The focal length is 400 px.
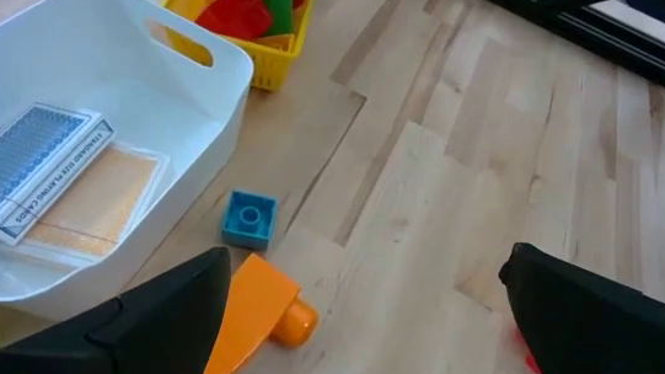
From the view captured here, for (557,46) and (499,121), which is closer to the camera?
(499,121)

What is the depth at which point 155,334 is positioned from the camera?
70mm

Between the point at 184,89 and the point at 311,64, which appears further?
the point at 311,64

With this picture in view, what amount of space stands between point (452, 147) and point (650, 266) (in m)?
0.208

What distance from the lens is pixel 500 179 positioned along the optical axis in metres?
0.372

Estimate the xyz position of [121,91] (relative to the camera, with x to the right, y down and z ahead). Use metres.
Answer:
(-0.169, -0.076, 0.317)

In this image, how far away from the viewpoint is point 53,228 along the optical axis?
23.4 centimetres

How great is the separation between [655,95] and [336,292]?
20.42 inches

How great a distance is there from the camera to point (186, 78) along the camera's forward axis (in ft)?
0.997

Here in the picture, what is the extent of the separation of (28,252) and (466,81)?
41.5cm

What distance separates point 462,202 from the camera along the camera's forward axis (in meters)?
0.347

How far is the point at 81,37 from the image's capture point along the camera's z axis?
284mm

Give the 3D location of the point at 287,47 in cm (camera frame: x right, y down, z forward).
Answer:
(-4.0, -12.3, 35.1)

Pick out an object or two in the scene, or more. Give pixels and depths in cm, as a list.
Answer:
- white tray (199,102): 31.3 cm

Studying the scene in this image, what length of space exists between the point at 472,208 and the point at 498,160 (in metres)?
0.070

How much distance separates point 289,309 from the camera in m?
0.238

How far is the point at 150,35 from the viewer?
0.291 metres
